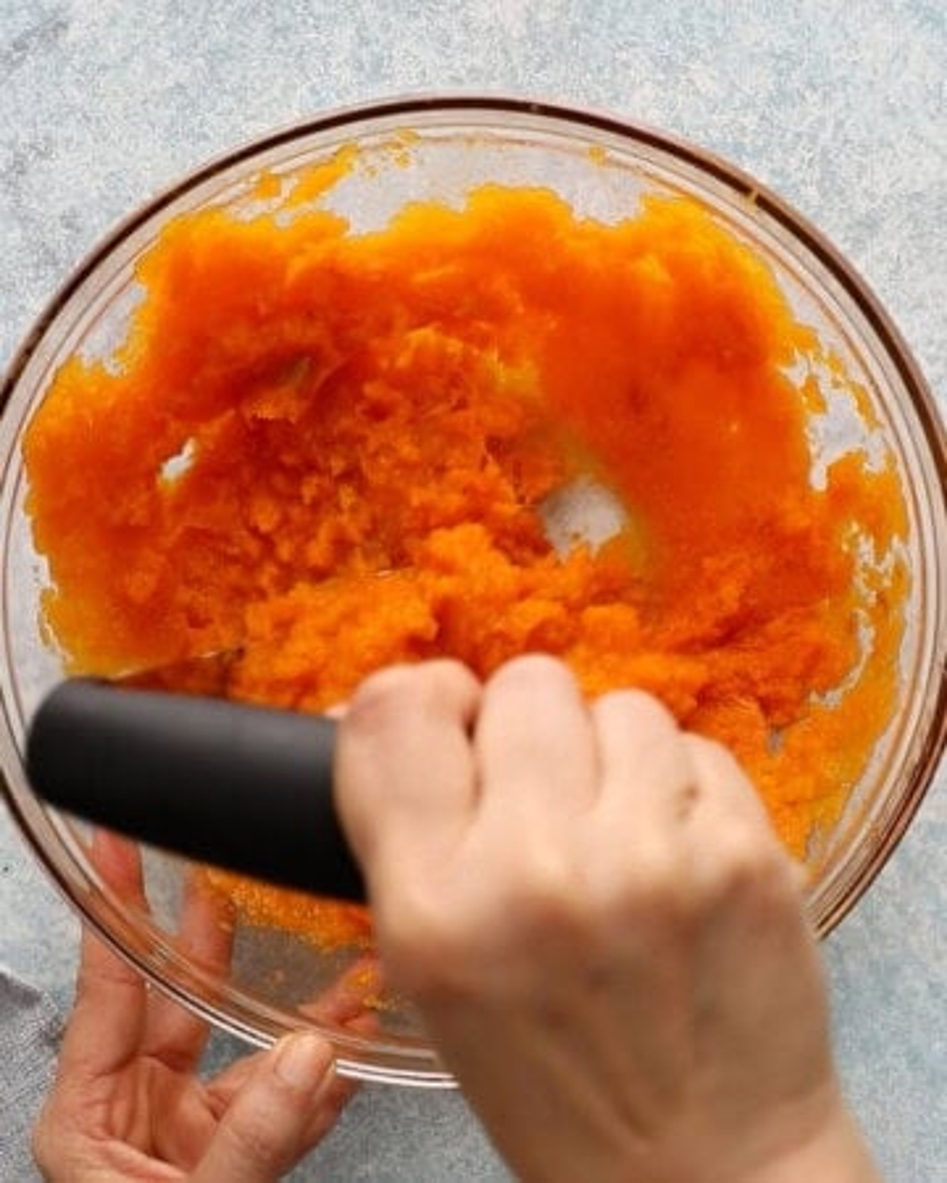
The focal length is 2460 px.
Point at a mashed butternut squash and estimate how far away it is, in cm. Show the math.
Pixel: (451, 461)
Edge pixels: (40, 414), (900, 563)
Span in pixels = √((900 - 40)² + (563 - 414)²) = 873 px
Actual span ≈ 20.7 cm
Distance = focal length · actual span / span in pixels = 2460 · 20.7 / 873 = 58.3 cm
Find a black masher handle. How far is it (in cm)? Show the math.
Pixel: (198, 779)
Edge pixels: (32, 721), (343, 834)
Span in pixels = √((343 - 32)² + (834 - 721)²) = 331 px
Actual span ≈ 5.6 cm
Distance = focal length · actual span / span in pixels = 2460 · 5.6 / 331 = 41.6 cm
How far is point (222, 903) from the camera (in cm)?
58.6
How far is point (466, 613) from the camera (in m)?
0.568
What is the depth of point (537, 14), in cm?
60.1
